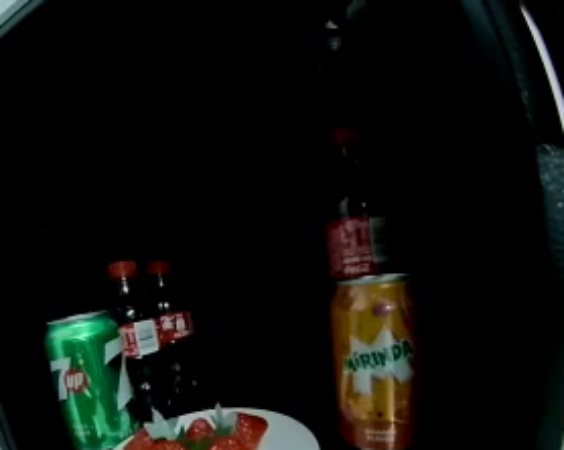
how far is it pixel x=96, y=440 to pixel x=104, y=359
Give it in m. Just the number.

0.066

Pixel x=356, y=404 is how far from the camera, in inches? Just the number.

6.3

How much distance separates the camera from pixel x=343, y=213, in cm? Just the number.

25.7

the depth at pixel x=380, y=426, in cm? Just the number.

15.1

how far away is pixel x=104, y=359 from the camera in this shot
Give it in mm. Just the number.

191

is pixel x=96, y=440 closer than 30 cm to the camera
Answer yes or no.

yes

